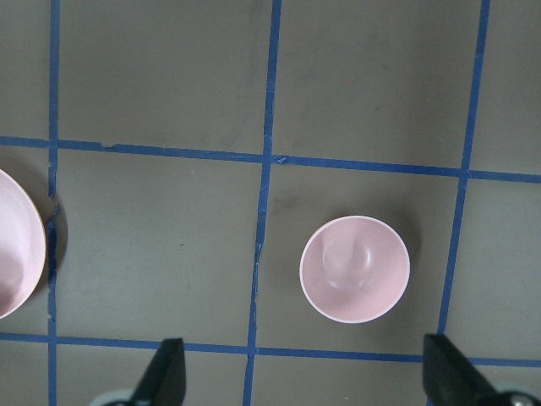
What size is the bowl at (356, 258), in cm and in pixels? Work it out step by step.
Physical span ~ 11.8 cm
Edges: (300, 269), (409, 269)
Span in pixels = 409 - 300 = 109 px
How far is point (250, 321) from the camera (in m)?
0.484
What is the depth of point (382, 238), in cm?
44.2
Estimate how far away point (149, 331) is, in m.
0.481
